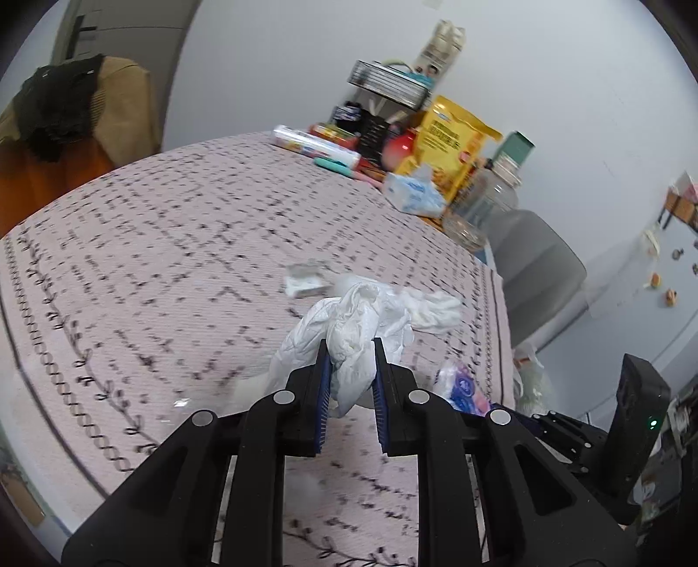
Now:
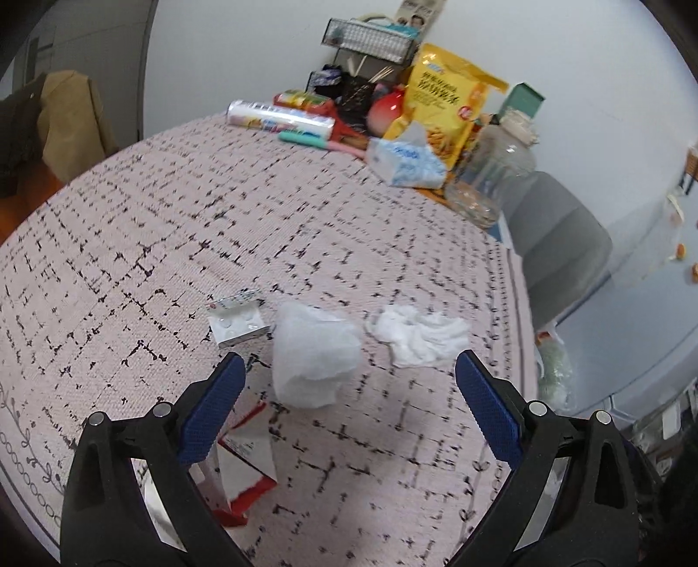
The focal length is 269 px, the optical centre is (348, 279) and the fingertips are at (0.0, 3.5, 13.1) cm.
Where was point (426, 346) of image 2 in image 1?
[431, 314]
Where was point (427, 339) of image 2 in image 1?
[431, 310]
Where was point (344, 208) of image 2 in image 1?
[368, 224]
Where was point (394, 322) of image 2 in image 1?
[409, 297]
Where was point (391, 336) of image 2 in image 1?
[407, 306]
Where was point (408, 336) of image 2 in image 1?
[418, 306]
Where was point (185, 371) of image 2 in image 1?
[265, 310]
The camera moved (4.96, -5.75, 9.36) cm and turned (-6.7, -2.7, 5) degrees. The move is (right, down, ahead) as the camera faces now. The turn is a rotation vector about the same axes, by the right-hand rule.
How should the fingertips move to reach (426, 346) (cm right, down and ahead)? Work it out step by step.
Same point in image 1: (431, 314)
Lens distortion: small
With the camera's turn undone = (431, 314) rotated by (6.7, 2.7, -5) degrees = (446, 275)
Disparity in y = 275 - 346 = -71 px
Pixels from centre = 275 - 279 = -4 px
Depth = (focal length * move down - pixels from centre * move ahead) / disparity = (269 * (-5.75) - (-4) * 9.36) / (-71) = (-1546.75 - (-37.44)) / (-71) = -1509.31 / (-71) = 21.3 cm
Right of the camera: about 6.6 cm
Down from the camera: about 5.6 cm
Offset = (right, down, depth) - fingertips = (6.6, 5.6, 21.3) - (0.0, 3.5, 13.1) = (6.6, 2.1, 8.2) cm
Between the fingers? no
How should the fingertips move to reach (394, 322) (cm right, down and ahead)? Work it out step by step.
Same point in image 1: (409, 297)
Lens distortion: small
With the camera's turn undone = (409, 297) rotated by (6.7, 2.7, -5) degrees = (422, 260)
Disparity in y = 260 - 322 = -62 px
Pixels from centre = 260 - 279 = -19 px
Depth = (focal length * move down - pixels from centre * move ahead) / disparity = (269 * (-5.75) - (-19) * 9.36) / (-62) = (-1546.75 - (-177.84)) / (-62) = -1368.91 / (-62) = 22.1 cm
Right of the camera = (x - centre x) * depth / focal length = (394 - 348) * 22.1 / 269 = 3.8 cm
Down from the camera = (y - centre y) * depth / focal length = (322 - 279) * 22.1 / 269 = 3.5 cm
Offset = (right, down, depth) - fingertips = (3.8, 3.5, 22.1) - (0.0, 3.5, 13.1) = (3.8, 0.0, 9.0) cm
Between the fingers? no
